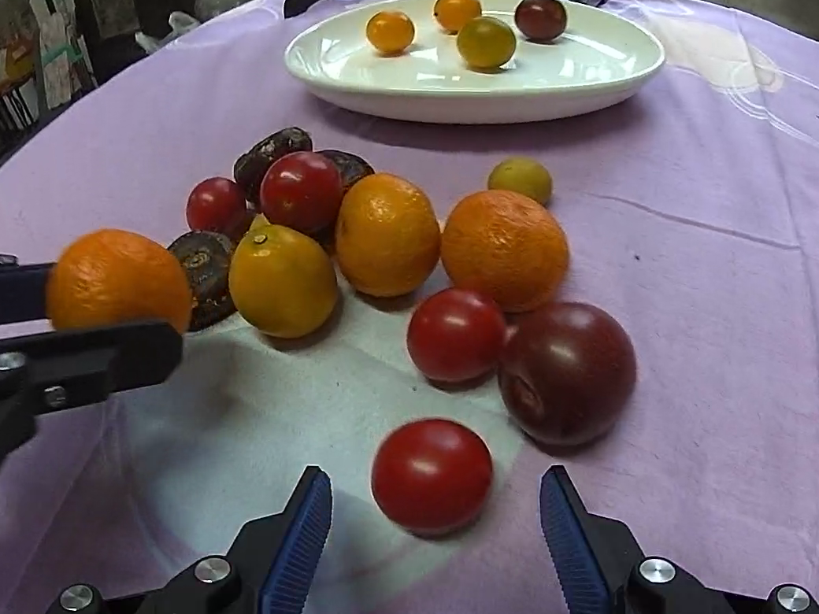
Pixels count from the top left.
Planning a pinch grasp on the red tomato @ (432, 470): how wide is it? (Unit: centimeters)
Around 3.0 centimeters, I'd say.
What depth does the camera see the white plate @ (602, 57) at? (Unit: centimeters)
29.1 centimeters.
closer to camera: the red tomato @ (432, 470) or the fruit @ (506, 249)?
That's the red tomato.
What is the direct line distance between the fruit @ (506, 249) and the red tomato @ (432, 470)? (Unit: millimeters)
Roughly 73 millimeters in a straight line.
